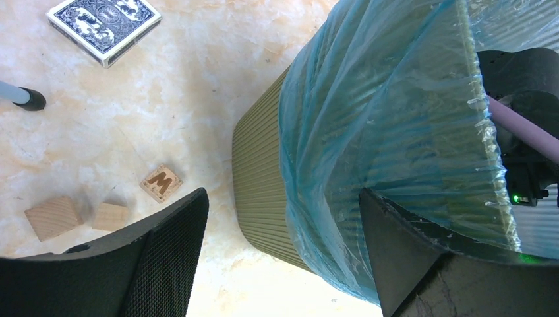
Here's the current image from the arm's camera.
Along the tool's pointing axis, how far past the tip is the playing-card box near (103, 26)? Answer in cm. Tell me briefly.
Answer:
About 21.8 cm.
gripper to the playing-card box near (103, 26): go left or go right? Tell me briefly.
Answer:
left
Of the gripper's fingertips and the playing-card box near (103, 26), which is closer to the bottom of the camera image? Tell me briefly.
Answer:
The gripper's fingertips are closer to the bottom edge than the playing-card box near (103, 26).
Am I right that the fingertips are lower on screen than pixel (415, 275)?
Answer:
No.
